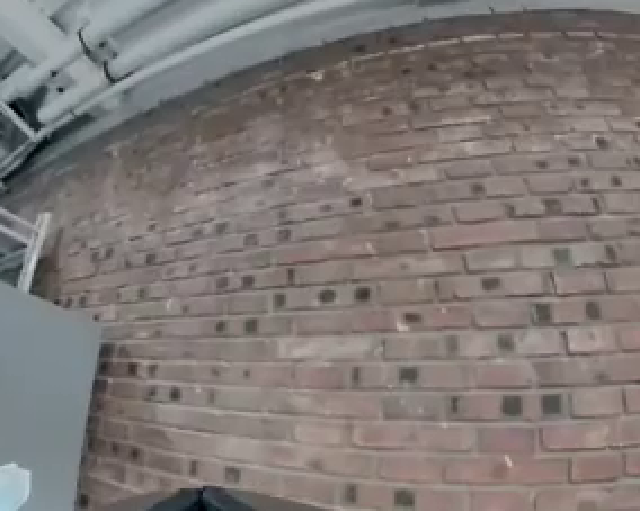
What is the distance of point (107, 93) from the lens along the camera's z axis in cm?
113.4

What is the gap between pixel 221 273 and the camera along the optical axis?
2.815 ft

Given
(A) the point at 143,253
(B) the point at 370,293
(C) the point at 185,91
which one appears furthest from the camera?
(C) the point at 185,91

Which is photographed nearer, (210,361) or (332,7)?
(210,361)

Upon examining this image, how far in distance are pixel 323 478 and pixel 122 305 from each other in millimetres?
741

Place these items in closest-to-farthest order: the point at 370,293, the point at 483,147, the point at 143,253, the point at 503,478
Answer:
the point at 503,478 < the point at 370,293 < the point at 483,147 < the point at 143,253

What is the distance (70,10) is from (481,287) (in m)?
1.845

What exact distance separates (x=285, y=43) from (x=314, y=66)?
6.66 inches

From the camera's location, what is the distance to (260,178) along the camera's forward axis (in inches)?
38.17

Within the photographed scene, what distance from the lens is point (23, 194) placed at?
1406 mm

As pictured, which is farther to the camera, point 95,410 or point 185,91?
point 185,91

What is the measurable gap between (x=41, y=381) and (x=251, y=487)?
1.783ft

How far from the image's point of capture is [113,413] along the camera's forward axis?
2.426ft

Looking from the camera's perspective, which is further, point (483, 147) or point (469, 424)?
point (483, 147)

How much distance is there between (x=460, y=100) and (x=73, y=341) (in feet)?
3.953

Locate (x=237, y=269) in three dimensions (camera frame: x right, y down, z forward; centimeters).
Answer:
(-20.6, 3.2, 85.3)

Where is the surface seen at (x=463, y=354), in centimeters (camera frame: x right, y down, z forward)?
(28.5, 18.3, 65.8)

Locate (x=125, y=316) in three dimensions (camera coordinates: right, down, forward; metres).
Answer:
(-0.565, 0.169, 0.874)

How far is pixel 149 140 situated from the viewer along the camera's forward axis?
3.983ft

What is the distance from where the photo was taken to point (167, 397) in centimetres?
73.3

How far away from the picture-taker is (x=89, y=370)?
71.5 centimetres

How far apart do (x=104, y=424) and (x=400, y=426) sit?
76.2cm

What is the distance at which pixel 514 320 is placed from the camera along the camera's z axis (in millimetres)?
666
